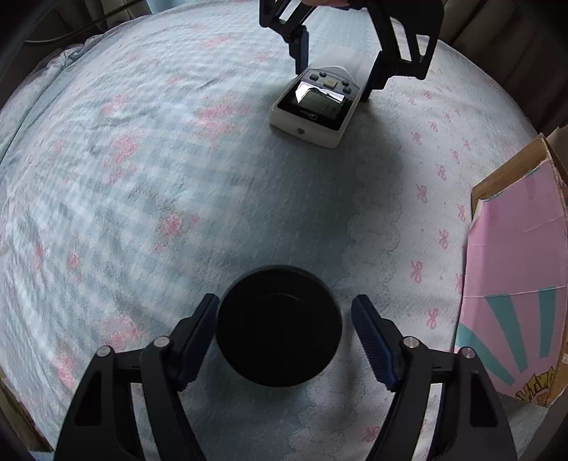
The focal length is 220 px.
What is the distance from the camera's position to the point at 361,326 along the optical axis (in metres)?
0.098

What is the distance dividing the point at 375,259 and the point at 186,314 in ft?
0.394

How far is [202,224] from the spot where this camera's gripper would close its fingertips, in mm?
71

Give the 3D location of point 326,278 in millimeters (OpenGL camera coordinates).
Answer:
(25, -21, -125)

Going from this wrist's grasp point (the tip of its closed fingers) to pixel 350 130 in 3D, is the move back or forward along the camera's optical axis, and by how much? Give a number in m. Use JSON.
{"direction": "forward", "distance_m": 0.023}

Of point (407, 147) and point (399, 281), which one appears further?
point (407, 147)

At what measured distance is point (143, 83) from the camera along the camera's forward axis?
0.547ft

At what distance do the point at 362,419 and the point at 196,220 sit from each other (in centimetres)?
17.2

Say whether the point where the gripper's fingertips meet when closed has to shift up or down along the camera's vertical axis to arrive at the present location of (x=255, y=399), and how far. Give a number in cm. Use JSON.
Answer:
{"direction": "down", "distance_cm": 5.7}

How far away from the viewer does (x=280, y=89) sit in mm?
161

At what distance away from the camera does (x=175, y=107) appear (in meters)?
0.155

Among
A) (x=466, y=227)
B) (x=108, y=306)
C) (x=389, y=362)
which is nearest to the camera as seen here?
(x=389, y=362)

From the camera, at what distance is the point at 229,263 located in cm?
12.5

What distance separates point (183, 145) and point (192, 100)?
5.8 centimetres

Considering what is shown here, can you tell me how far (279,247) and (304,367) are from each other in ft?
0.231

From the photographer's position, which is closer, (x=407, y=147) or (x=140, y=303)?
(x=140, y=303)

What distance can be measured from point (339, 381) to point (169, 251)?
13.2 cm

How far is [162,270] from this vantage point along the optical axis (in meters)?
0.121

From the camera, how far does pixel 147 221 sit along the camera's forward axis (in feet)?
0.420

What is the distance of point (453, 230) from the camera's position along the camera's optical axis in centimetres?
13.4

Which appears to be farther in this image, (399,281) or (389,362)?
(399,281)

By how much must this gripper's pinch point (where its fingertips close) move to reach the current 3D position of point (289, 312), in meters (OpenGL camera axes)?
(0.001, 0.009, 0.048)

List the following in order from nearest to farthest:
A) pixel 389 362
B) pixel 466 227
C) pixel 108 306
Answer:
pixel 389 362, pixel 108 306, pixel 466 227

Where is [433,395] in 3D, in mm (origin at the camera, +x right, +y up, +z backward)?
(113, -116, -103)

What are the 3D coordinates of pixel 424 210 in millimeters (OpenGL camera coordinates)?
(105, 24, -137)

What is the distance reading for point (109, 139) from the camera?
14.6 cm

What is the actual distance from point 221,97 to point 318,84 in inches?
3.40
